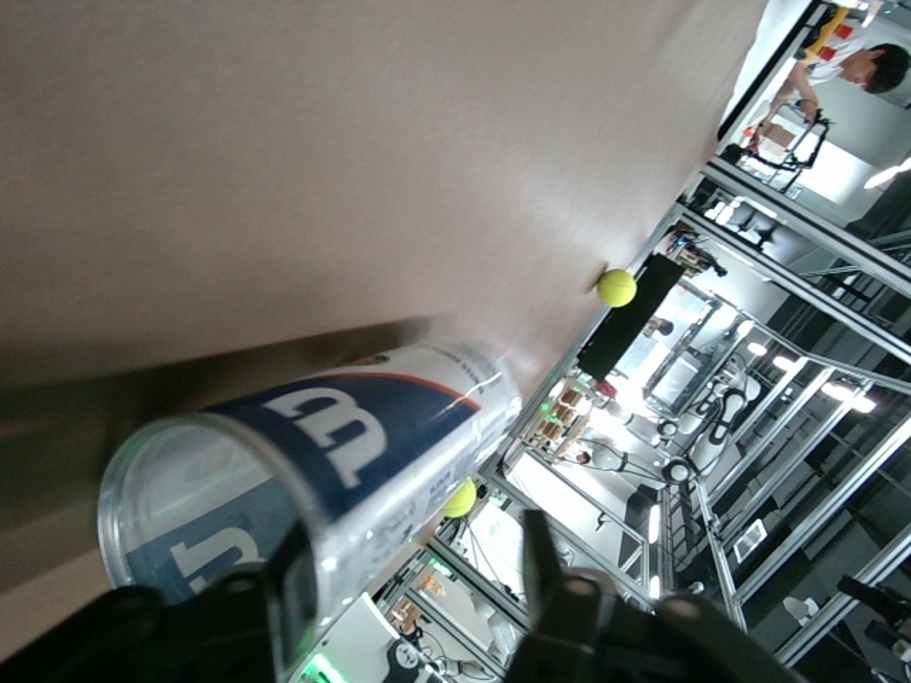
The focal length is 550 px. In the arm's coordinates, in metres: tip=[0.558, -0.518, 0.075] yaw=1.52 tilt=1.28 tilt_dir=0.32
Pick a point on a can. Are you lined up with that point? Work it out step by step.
Can: pixel (352, 451)
Where the gripper would land if it went straight down: (398, 533)
Error right in the image ≈ 0.010 m (measured in the arm's xy plane; from this camera angle, the point appears left of the landing spot)
Error up in the image ≈ 0.026 m
Image right, in the arm's axes = (cos(yaw), sin(yaw)) = (cos(1.52), sin(1.52)) = (0.051, 0.999)
Image up, in the arm's axes = (-sin(yaw), cos(yaw)) = (-0.999, 0.051)
Move = error right × image right + error up × image up = 0.010 × (0.051, 0.999) + 0.026 × (-0.999, 0.051) = (-0.025, 0.011) m
New position = tip + move = (0.558, -0.518) + (-0.025, 0.011) = (0.533, -0.507) m
Length of the move = √((-0.025)² + 0.011²) = 0.027 m
Lined up (within 0.02 m)? 0.027 ≥ 0.02, so no
